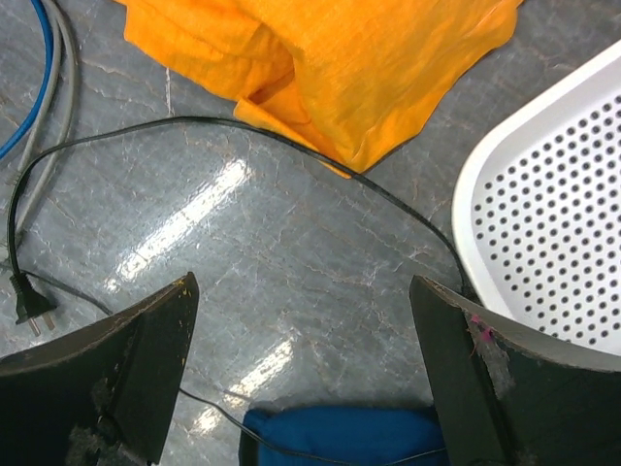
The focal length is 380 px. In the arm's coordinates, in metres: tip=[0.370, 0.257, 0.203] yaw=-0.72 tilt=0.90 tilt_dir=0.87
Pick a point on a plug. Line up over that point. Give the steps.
Plug: pixel (33, 305)
Spot straight below the gripper: (311, 265)
Error right in the picture ≈ -0.248 m
Error up in the picture ≈ -0.035 m
Picture right, in the arm's axes = (cos(yaw), sin(yaw)) = (cos(-0.72), sin(-0.72)) = (0.752, -0.659)
Picture up, in the arm's axes = (-sin(yaw), cos(yaw)) = (0.659, 0.752)
Move = error right * picture right + error up * picture up = -0.248 * (0.752, -0.659) + (-0.035) * (0.659, 0.752) = (-0.210, 0.137) m
New position = tip + move = (0.370, 0.257) + (-0.210, 0.137) = (0.160, 0.394) m
Length of the move = sqrt((-0.210)^2 + 0.137^2) = 0.251 m
Lined up already (within 0.02 m)? 0.251 >= 0.02, so no
